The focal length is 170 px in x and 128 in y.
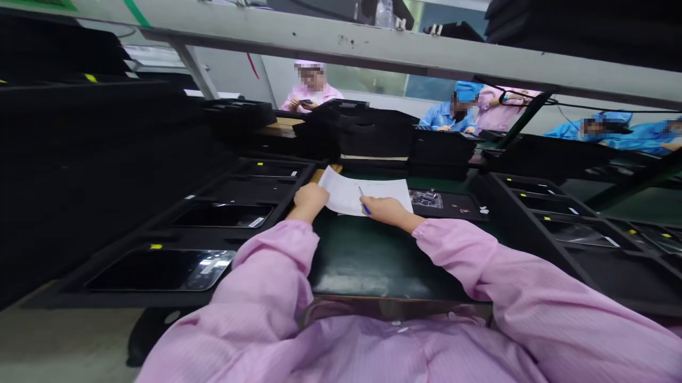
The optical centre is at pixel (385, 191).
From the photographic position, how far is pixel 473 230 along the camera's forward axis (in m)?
0.297

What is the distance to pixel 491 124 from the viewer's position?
1.559m

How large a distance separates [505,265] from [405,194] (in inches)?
13.01

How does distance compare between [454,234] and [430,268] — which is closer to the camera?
[454,234]

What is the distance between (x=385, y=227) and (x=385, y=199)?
0.110 m

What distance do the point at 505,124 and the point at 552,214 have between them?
4.971 feet

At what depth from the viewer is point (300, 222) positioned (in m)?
0.296

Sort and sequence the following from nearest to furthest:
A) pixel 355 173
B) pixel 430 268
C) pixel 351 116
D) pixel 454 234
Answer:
pixel 454 234
pixel 430 268
pixel 351 116
pixel 355 173

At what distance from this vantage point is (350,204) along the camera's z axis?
46.1 centimetres

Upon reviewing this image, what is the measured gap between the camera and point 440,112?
4.758 feet

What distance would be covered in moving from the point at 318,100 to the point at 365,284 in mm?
1507

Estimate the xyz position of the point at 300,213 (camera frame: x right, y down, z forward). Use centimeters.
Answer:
(-16.0, 5.4, 32.0)

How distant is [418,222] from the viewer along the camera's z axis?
35.5 cm

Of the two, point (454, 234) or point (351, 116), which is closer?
point (454, 234)

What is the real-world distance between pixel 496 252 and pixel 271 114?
4.077 feet

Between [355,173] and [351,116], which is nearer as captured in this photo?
[351,116]

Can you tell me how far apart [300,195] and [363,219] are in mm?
175

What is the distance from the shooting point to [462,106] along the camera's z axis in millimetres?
1280

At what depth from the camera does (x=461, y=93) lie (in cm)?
120.1

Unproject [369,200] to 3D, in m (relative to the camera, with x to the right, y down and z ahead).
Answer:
(-0.035, 0.024, 0.373)

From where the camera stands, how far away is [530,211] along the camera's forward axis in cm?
42.4

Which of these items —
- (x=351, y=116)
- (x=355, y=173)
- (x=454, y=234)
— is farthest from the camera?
(x=355, y=173)

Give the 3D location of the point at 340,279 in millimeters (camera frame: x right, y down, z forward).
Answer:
(-83, 216, 316)
